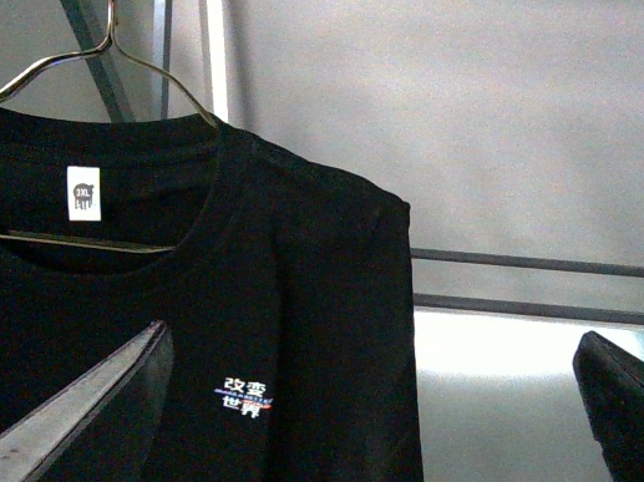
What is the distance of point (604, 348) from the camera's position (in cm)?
9.2

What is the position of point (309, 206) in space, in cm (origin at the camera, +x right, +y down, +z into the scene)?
(-0.8, -2.2, 31.7)

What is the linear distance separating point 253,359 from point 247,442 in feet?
0.238

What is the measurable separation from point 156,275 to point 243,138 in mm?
99

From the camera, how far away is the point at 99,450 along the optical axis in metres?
0.074

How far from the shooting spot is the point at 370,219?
1.081 feet

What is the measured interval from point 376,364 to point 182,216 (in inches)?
6.75

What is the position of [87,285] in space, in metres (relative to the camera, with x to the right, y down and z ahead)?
(-0.139, 0.027, 0.294)

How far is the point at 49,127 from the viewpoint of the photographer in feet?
1.002

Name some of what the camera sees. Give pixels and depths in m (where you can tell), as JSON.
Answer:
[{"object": "thin wire hanger", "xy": [51, 62]}, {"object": "T-shirt", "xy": [300, 319], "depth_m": 0.336}]

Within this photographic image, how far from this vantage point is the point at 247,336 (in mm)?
324

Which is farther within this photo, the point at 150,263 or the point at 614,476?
the point at 150,263

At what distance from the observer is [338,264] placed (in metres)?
0.330

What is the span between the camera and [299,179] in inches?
12.42

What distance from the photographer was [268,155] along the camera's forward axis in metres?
0.311

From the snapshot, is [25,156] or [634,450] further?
[25,156]

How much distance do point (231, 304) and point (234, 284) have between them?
1.4 cm
